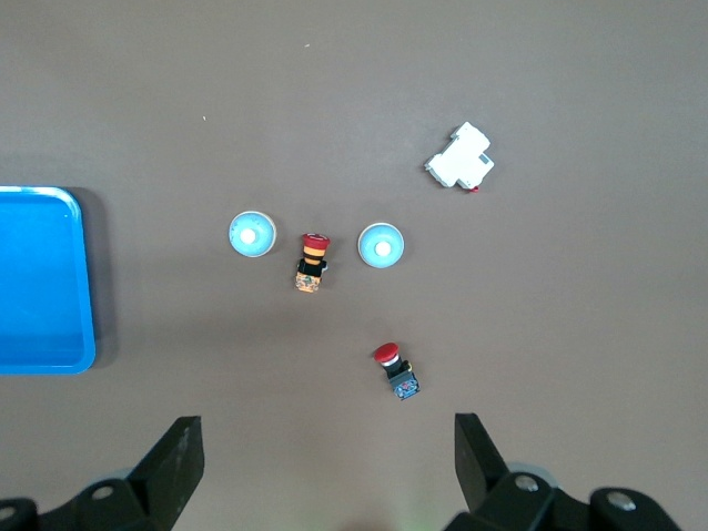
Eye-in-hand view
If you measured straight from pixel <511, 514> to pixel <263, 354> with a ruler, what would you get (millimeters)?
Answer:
576 millimeters.
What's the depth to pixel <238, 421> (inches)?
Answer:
25.9 inches.
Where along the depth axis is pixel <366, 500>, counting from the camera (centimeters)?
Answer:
68.5 centimeters.
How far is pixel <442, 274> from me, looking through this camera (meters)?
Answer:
0.620 meters.
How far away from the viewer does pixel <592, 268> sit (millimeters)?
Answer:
620 millimeters.
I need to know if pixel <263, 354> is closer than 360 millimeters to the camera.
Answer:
No.
